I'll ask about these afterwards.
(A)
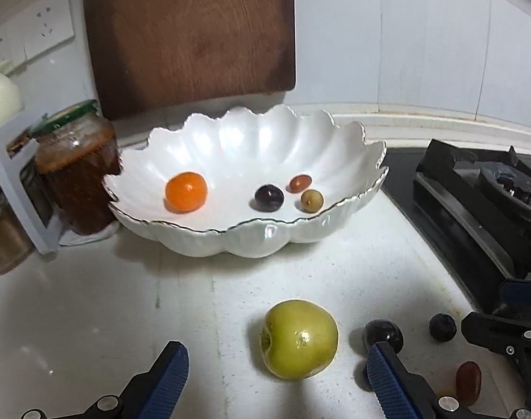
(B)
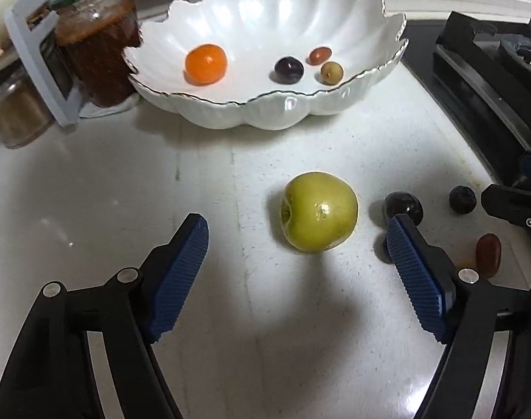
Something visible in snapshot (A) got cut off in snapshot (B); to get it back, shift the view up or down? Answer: up
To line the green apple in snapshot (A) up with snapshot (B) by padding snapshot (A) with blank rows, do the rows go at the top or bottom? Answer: bottom
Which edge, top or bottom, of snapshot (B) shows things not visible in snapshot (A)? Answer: bottom
